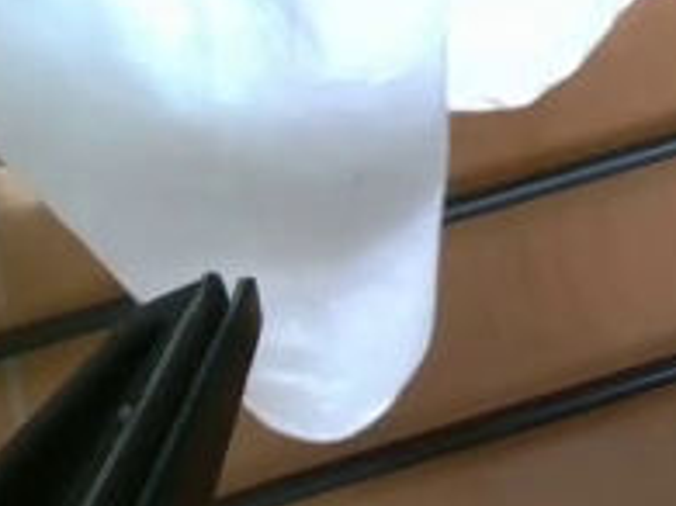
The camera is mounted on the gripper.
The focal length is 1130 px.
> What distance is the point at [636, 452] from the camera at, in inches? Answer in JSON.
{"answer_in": 29.6}
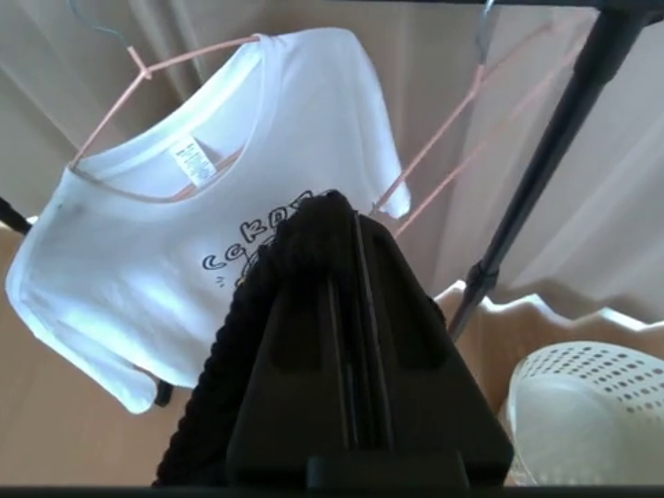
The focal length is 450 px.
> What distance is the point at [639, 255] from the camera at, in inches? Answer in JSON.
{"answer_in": 37.8}
